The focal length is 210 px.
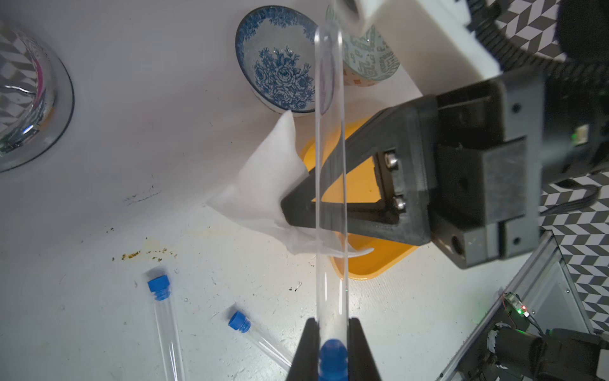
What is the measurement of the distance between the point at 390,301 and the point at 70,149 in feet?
1.370

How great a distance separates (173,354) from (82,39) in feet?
1.052

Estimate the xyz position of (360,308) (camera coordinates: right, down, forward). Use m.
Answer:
(0.061, 0.145, 0.305)

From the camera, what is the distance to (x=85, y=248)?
0.203 meters

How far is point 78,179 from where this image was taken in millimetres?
208

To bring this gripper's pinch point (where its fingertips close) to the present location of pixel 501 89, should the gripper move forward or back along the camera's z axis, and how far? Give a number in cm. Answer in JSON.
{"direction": "back", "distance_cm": 2.4}

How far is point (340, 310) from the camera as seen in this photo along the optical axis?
0.305ft

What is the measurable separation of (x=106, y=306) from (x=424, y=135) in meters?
0.299

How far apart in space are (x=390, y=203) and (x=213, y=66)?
0.280 metres

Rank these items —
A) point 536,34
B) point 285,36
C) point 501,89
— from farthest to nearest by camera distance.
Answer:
point 536,34
point 285,36
point 501,89

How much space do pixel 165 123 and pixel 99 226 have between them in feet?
0.387

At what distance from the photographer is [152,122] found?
0.777 feet

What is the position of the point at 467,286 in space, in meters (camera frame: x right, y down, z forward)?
(0.276, 0.150, 0.394)

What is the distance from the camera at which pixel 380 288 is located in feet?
1.055

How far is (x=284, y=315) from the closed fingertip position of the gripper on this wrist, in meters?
0.192

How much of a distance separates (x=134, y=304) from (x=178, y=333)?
0.168 ft

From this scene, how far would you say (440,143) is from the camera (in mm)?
98

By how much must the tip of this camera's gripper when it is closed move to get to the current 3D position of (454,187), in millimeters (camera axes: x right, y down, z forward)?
(61, -56, 1)

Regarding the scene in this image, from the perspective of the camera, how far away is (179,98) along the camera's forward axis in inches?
9.86

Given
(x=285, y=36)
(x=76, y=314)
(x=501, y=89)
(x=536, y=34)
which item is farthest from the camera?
(x=536, y=34)

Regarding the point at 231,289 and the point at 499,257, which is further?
the point at 231,289

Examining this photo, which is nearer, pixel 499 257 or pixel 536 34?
pixel 499 257

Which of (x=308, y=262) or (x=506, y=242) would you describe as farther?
(x=308, y=262)

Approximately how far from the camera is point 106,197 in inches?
8.42

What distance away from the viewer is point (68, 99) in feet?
0.665

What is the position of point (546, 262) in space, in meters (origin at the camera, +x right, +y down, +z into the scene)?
(0.560, 0.142, 0.520)

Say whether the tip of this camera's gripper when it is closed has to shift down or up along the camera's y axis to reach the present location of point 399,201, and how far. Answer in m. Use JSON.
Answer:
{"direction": "up", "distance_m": 0.050}
